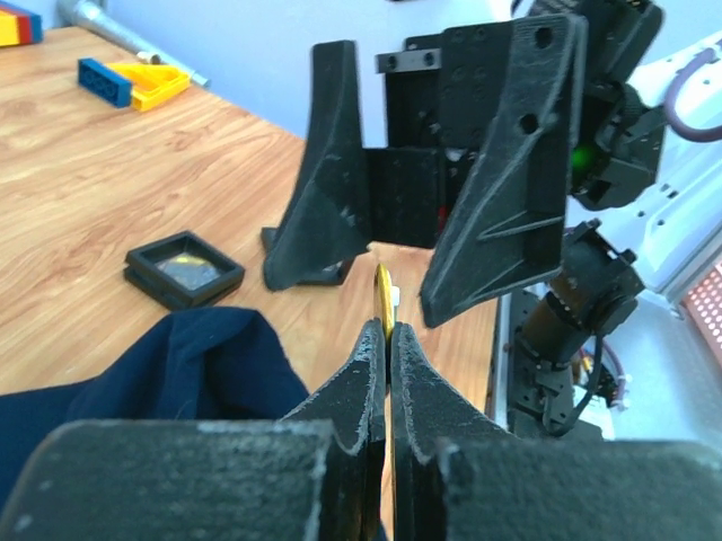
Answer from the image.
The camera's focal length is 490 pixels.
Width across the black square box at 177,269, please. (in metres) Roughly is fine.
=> 0.07 m.
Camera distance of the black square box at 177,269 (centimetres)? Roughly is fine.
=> 41 cm.
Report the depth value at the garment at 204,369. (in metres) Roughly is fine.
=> 0.26 m.
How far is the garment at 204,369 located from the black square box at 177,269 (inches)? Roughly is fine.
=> 7 in.
